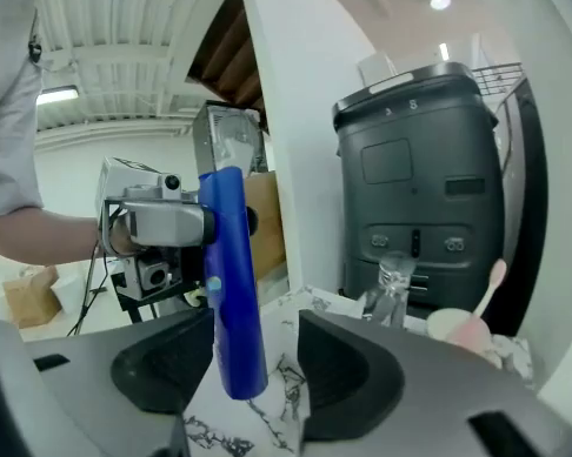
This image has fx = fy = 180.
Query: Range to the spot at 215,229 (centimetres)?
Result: 10.2
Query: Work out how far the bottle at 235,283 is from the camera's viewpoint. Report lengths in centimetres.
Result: 10.0
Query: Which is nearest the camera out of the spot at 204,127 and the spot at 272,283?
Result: spot at 272,283
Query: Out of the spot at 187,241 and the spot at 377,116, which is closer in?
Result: spot at 187,241
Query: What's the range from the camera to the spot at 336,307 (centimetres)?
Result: 35.0
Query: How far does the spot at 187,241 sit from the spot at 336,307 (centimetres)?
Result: 33.4
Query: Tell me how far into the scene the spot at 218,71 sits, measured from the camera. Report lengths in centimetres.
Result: 152.0
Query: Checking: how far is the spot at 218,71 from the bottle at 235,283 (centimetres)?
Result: 242.6
